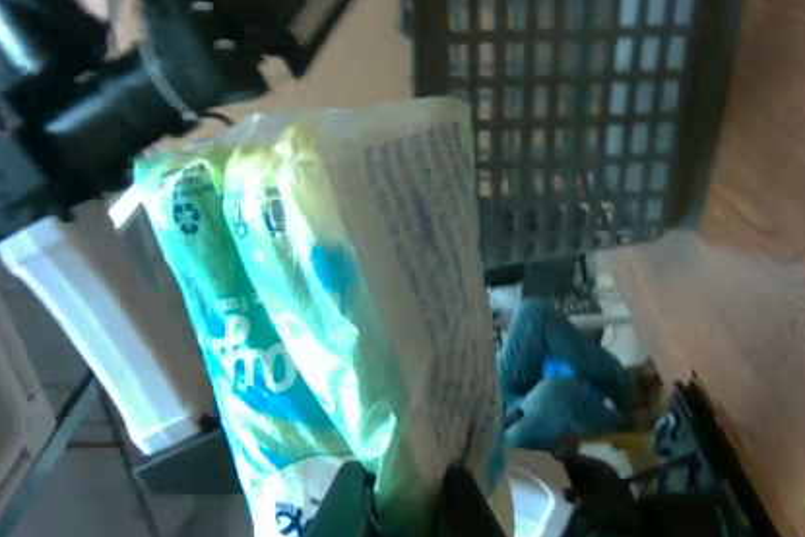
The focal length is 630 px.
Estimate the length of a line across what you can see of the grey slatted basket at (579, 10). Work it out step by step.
Physical size ≈ 26.5 cm
Opposite edges: (418, 94), (722, 94)
Apparent size = 722 - 418 = 304 px
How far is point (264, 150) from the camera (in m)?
0.082
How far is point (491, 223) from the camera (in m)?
0.575
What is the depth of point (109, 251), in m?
0.422
